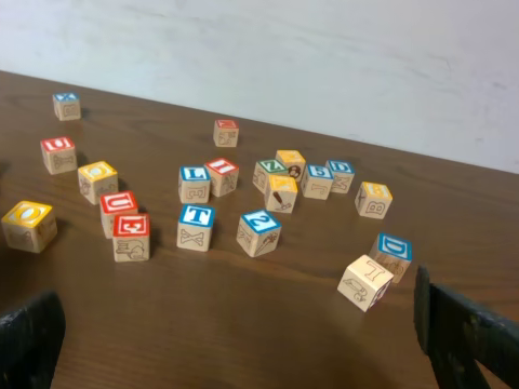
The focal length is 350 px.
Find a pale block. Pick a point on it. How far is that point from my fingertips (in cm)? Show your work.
Where the fingertips would meet: at (234, 321), depth ≈ 9.5 cm
Pale block: at (362, 286), depth ≈ 29.4 cm
Forward = object depth − fingertip depth = 29.4 − 9.5 = 19.9 cm
Right of the fingertips ≈ 10.7 cm
Down from the fingertips ≈ 4.4 cm
Distance = √(forward² + right² + down²) = √(19.9² + 10.7² + 4.4²) = 23.0 cm
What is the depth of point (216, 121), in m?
0.509
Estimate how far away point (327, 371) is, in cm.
25.2
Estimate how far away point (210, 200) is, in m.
0.401
